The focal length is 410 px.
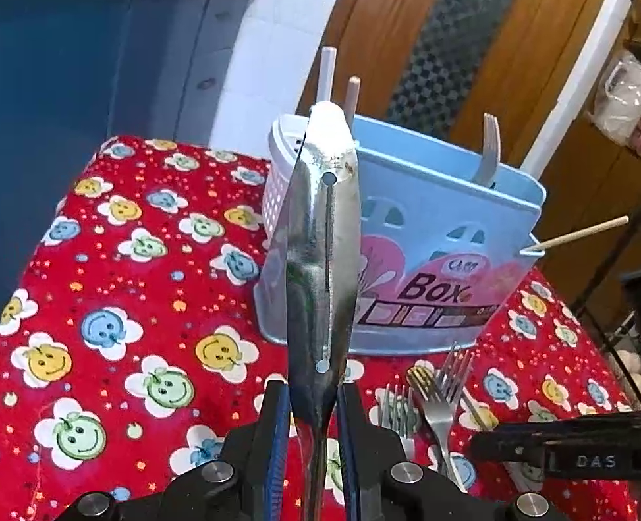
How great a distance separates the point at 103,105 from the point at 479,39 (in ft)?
4.004

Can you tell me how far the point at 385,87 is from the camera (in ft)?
4.453

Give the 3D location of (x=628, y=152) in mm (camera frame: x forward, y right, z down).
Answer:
(888, 876, -326)

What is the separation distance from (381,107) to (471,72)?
36.1 centimetres

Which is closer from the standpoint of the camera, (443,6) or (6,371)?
(6,371)

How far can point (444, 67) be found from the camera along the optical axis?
1292 mm

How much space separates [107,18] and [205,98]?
29.47 inches

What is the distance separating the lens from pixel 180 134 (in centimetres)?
118.5

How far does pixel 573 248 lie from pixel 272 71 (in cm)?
118.2

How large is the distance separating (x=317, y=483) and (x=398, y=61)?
4.737 feet

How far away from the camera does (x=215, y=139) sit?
5.100 ft

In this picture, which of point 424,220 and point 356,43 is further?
point 356,43

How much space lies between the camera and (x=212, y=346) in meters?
0.246

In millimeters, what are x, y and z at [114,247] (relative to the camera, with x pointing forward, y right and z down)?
(283, -156, -11)

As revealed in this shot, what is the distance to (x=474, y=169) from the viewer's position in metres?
0.281

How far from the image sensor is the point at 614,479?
0.136 metres

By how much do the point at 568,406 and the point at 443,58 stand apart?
1.304 metres

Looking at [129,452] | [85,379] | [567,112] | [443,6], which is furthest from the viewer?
[567,112]

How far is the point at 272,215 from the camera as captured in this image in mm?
340

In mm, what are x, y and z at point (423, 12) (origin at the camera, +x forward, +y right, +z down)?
(1187, 352, -860)

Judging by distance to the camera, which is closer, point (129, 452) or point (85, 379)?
point (129, 452)

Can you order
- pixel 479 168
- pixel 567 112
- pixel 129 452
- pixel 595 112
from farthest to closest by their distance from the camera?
pixel 567 112 > pixel 595 112 > pixel 479 168 > pixel 129 452

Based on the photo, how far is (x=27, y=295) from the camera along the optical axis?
0.219 metres
